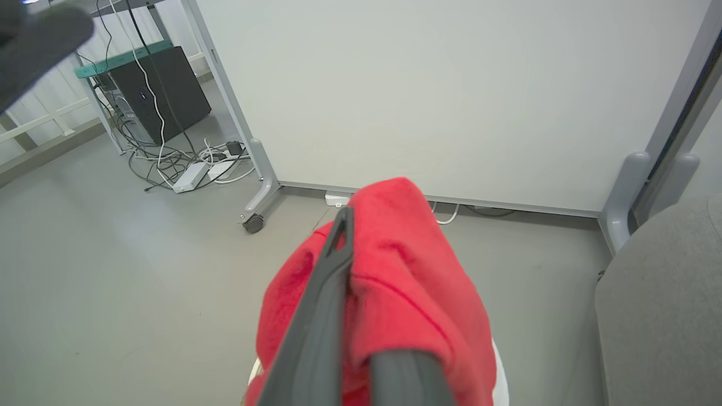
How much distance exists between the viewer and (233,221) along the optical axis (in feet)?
3.12

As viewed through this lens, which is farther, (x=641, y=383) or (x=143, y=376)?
(x=143, y=376)

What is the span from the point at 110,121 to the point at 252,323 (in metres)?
1.76

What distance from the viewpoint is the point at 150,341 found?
0.65m

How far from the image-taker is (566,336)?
0.51 meters

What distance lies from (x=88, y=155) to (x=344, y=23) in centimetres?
221.2

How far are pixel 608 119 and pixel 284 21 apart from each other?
2.263 ft

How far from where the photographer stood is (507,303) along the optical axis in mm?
580

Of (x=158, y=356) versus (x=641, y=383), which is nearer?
(x=641, y=383)

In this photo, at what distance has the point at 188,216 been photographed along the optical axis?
1.03m

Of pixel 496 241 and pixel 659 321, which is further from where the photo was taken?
pixel 496 241

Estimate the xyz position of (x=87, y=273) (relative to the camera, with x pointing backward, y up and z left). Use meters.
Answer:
(-0.881, -0.241, 0.913)

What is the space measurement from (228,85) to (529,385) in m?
0.98

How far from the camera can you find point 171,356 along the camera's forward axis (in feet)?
2.01

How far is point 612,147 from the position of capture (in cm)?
52.5

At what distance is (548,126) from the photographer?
21.40 inches

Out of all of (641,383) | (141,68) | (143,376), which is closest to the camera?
(641,383)

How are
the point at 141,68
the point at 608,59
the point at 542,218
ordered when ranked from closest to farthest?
the point at 608,59, the point at 542,218, the point at 141,68

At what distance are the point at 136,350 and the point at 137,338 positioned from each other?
38 millimetres

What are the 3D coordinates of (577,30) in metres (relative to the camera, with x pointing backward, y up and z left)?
(-0.433, 0.284, -0.361)

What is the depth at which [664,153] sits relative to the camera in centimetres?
50.0

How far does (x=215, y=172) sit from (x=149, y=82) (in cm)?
80.2

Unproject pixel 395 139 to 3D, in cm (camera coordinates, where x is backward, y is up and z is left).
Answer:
(-69.2, 15.7, -9.1)
